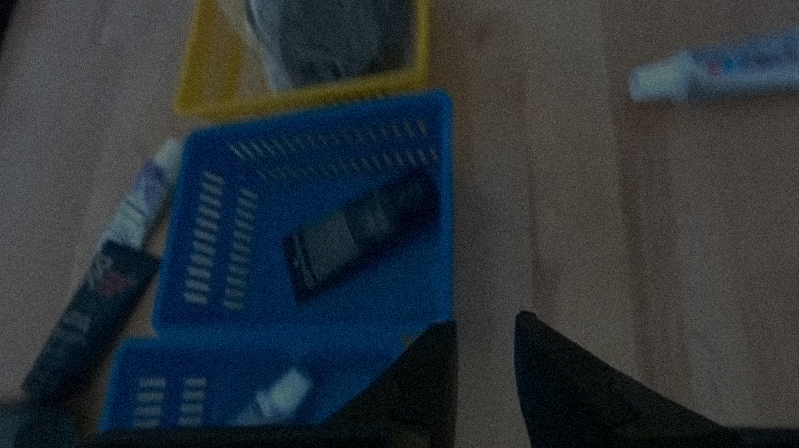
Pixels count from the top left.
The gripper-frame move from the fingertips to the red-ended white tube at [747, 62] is 140 mm right, 69 mm up and 140 mm forward.
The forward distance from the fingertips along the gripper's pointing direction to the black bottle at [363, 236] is 133 mm.
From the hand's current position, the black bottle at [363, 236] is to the left.
